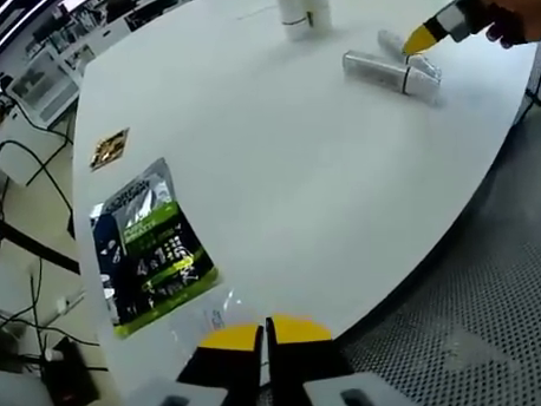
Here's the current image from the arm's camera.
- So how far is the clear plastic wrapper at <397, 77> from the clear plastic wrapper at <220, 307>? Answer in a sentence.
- The distance is about 292 millimeters.
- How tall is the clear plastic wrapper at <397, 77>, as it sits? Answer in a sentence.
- It's 30 millimeters tall.
